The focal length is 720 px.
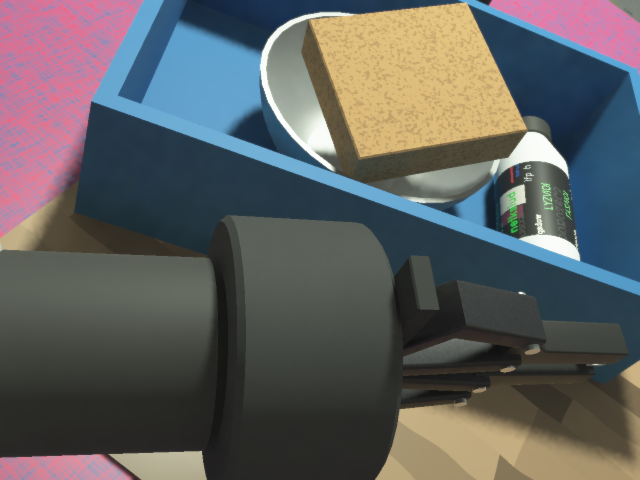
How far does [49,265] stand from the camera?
0.186 metres

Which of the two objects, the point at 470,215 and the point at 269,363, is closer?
the point at 269,363

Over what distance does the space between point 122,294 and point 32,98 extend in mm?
243

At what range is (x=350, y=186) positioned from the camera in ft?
1.044

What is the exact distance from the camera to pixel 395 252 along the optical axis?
1.124ft

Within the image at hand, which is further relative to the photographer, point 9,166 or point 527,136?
point 527,136

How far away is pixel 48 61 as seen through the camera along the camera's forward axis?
40.5 centimetres

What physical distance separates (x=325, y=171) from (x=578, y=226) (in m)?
0.226

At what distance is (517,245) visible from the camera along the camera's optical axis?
0.334 metres

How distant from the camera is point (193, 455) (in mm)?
301

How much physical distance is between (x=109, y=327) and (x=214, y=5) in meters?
0.344

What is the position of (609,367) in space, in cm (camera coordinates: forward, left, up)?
(39.4, -15.8, -6.9)

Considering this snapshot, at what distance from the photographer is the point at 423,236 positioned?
33.2cm

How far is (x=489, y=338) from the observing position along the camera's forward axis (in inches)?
7.92

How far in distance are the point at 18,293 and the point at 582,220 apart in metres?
0.381

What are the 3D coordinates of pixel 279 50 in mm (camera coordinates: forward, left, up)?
(406, 23, 106)

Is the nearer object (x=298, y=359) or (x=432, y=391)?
(x=298, y=359)

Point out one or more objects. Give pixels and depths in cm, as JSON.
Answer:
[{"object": "box", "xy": [410, 91], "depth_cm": 35.8}]
